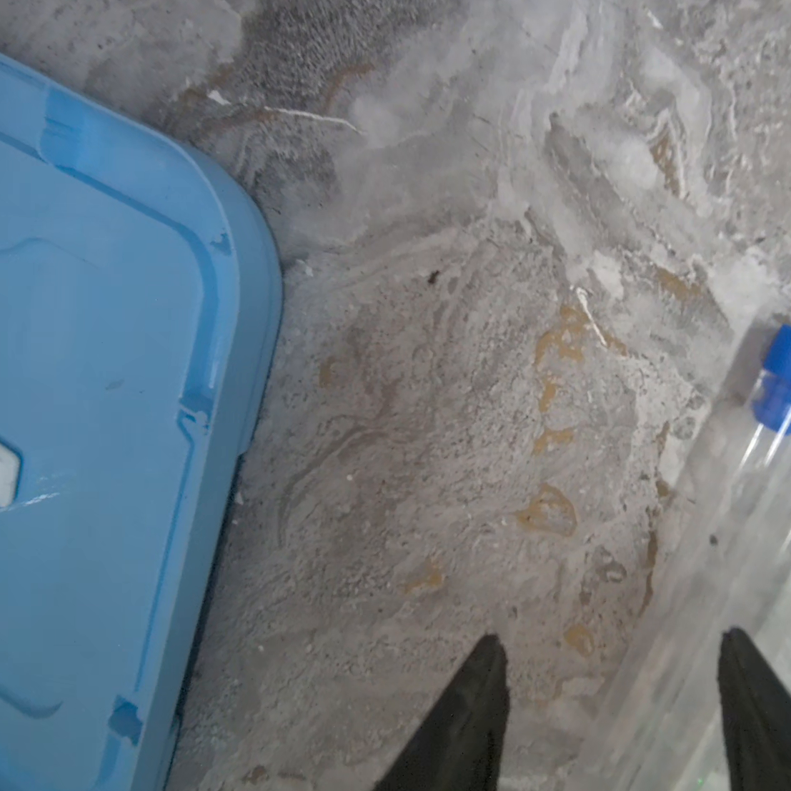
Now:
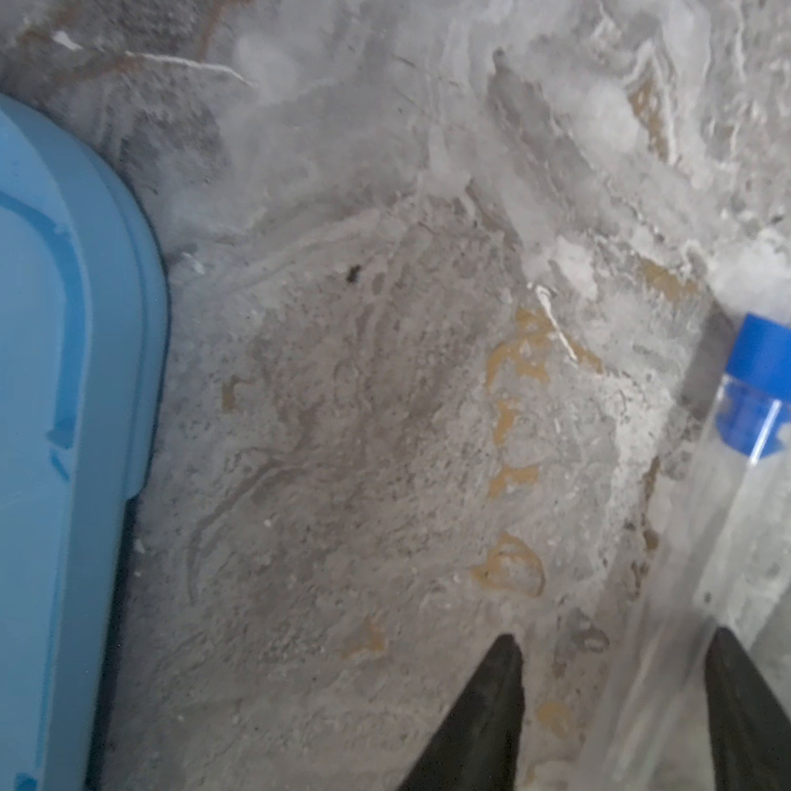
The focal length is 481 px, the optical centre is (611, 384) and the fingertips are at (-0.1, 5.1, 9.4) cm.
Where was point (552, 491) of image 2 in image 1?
[584, 449]
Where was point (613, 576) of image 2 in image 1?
[630, 518]
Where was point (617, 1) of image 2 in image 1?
[643, 81]
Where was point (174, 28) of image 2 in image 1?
[305, 91]
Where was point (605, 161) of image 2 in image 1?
[632, 195]
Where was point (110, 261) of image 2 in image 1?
[253, 264]
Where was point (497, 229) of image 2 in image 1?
[548, 244]
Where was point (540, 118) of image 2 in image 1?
[583, 163]
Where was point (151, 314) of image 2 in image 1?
[273, 308]
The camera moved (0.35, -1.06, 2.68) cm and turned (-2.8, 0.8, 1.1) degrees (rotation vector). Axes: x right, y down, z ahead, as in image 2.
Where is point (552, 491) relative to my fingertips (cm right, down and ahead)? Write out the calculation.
Same point in image 1: (584, 449)
Lens distortion: small
Corrected for the turn = (584, 449) rotated by (2.8, -0.8, -1.1) degrees = (578, 426)
Disparity in y = 426 - 491 = -65 px
Pixels from centre = 426 - 384 = 42 px
Depth = (focal length * move down - pixels from centre * move ahead) / disparity = (481 * (-1.06) - 42 * 2.68) / (-65) = (-509.86 - 112.56) / (-65) = -622.42 / (-65) = 9.6 cm
Right of the camera = (x - centre x) * depth / focal length = (552 - 611) * 9.6 / 481 = -1.2 cm
Down from the camera = (y - centre y) * depth / focal length = (491 - 384) * 9.6 / 481 = 2.1 cm
Offset = (right, down, depth) - fingertips = (-1.2, 2.1, 9.6) - (-0.1, 5.1, 9.4) = (-1.1, -3.0, 0.2) cm
Would the fingertips close on that exact spot? no
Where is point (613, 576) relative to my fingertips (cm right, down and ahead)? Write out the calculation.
Same point in image 1: (630, 518)
Lens distortion: small
Corrected for the turn = (630, 518) rotated by (2.8, -0.8, -1.1) degrees = (625, 493)
Disparity in y = 493 - 576 = -83 px
Pixels from centre = 493 - 384 = 109 px
Depth = (focal length * move down - pixels from centre * move ahead) / disparity = (481 * (-1.06) - 109 * 2.68) / (-83) = (-509.86 - 292.12) / (-83) = -801.98 / (-83) = 9.7 cm
Right of the camera ~ 0.0 cm
Down from the camera ~ 3.6 cm
Offset = (right, down, depth) - fingertips = (0.0, 3.6, 9.7) - (-0.1, 5.1, 9.4) = (0.1, -1.5, 0.3) cm
Would the fingertips close on that exact spot? maybe
